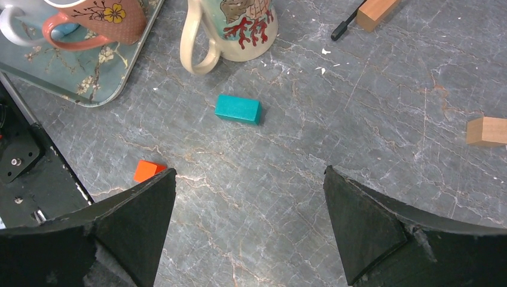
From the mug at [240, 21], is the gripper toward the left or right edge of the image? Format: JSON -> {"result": "right"}
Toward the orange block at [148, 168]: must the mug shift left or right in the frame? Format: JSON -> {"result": "left"}
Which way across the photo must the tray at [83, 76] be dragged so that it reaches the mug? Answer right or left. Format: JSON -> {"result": "right"}
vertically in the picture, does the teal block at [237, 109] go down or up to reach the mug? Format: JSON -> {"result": "up"}
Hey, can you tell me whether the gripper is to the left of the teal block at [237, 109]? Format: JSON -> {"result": false}
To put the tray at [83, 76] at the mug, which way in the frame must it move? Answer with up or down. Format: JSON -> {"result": "up"}
